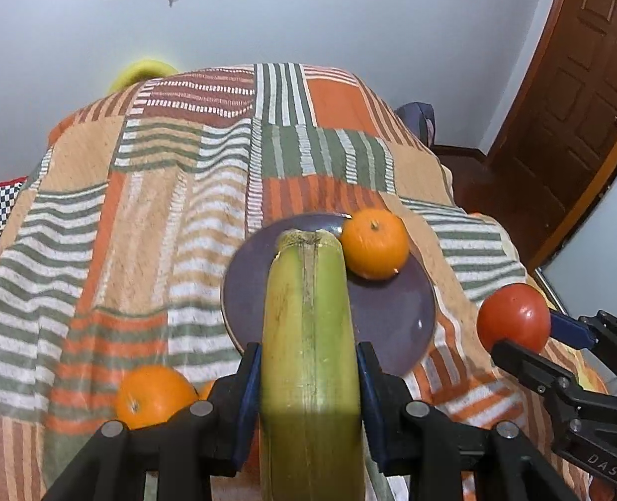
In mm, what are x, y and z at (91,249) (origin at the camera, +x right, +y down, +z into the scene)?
(-237, -5, 274)

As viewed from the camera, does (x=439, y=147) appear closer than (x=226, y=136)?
No

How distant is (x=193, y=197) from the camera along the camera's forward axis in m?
0.34

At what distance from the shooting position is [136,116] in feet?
1.20

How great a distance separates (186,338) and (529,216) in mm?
2181

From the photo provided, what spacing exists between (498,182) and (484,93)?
65.9 cm

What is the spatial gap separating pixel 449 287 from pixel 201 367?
0.26 m

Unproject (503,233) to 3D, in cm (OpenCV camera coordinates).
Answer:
(30.0, -3.1, 40.3)

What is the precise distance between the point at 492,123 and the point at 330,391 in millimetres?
2344

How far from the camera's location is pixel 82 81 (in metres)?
0.81

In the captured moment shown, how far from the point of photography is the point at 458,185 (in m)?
1.70

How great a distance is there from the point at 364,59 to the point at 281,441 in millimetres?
1504

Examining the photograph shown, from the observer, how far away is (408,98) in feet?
4.79

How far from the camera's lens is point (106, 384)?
19.1 centimetres

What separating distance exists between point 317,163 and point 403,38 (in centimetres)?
126.8

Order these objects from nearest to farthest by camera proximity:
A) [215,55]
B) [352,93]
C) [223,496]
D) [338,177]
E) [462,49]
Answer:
[223,496]
[338,177]
[352,93]
[215,55]
[462,49]

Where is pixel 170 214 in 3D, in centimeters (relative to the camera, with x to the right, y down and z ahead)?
(-15.5, -4.2, 31.9)

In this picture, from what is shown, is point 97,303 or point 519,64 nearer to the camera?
point 97,303

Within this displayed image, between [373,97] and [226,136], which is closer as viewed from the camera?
[226,136]

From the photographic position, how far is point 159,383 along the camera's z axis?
0.17m

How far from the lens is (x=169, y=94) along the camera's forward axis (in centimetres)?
41.1

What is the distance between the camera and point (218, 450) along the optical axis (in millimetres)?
62

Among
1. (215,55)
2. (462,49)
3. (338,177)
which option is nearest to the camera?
(338,177)
